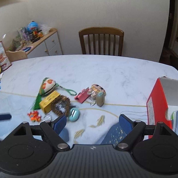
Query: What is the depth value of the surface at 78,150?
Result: roughly 5.2 cm
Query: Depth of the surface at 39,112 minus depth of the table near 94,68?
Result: roughly -13.0 cm
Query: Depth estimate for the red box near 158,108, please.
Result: roughly 19.6 cm
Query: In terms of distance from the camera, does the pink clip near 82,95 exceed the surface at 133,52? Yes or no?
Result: no
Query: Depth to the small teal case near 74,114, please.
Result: roughly 27.7 cm
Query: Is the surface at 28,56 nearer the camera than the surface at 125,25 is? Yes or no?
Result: yes
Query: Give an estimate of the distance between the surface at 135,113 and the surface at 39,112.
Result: roughly 30.7 cm
